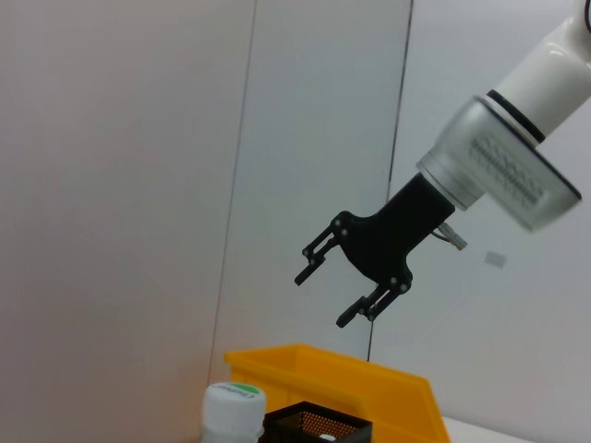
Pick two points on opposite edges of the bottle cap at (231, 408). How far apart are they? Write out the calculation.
Physical size ≈ 3.0 cm
Endpoints: (203, 407), (265, 411)
Size in pixels = √((265 - 203)² + (411 - 407)²) = 62 px
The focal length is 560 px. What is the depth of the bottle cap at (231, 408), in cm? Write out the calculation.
Depth = focal length · physical size / size in pixels = 560 · 3.0 / 62 = 27.1 cm
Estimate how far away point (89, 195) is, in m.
0.524
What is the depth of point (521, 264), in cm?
90.0
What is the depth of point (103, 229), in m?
0.540
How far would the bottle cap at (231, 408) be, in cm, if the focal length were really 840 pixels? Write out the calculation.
Depth = focal length · physical size / size in pixels = 840 · 3.0 / 62 = 40.6 cm
